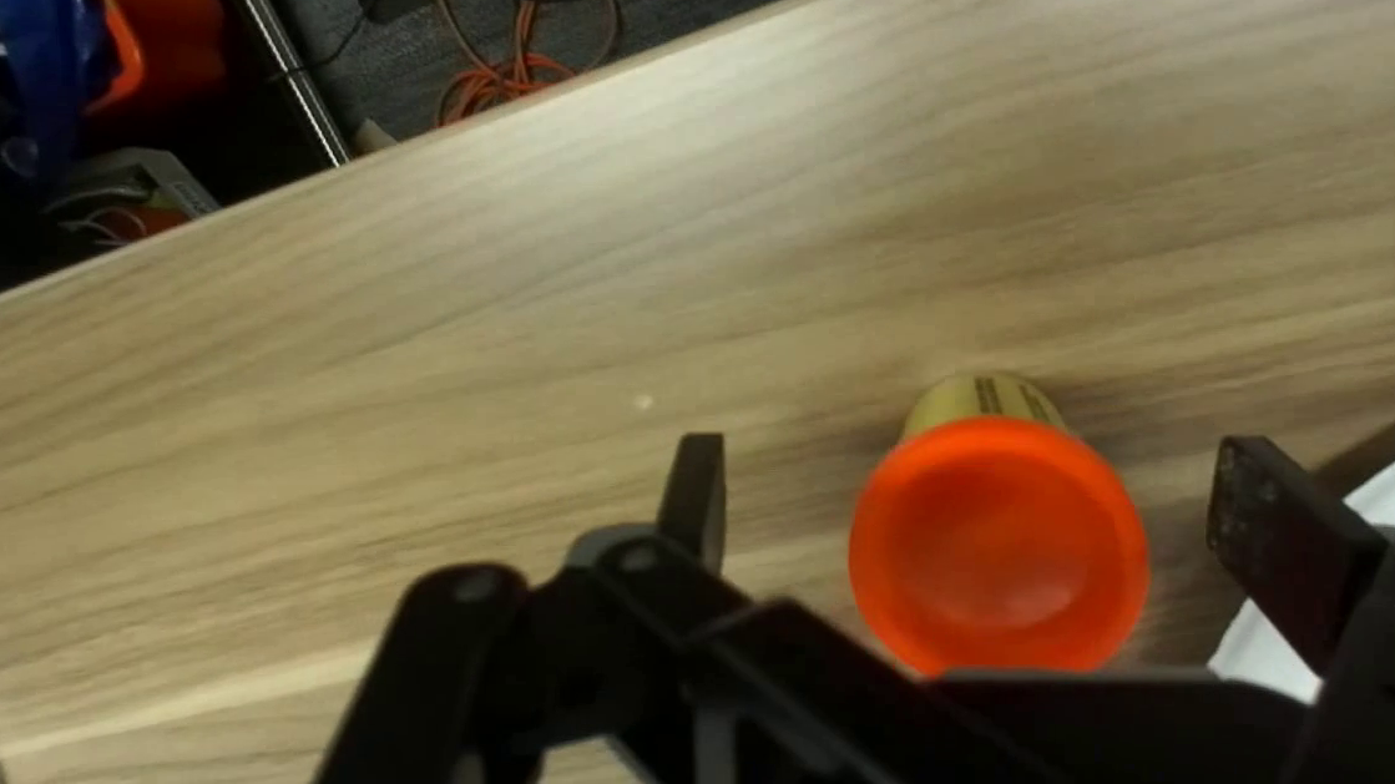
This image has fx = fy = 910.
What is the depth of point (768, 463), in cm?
21.9
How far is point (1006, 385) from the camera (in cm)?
19.4
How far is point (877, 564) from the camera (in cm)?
16.1
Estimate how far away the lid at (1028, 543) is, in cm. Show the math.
Actual span ~ 4.9 cm
Endpoints: (850, 548), (1144, 540)
Span in pixels = sqrt((1144 - 850)**2 + (548 - 540)**2) = 294 px
Distance from the camera = focal length * actual span / span in pixels = 910 * 4.9 / 294 = 15.2 cm
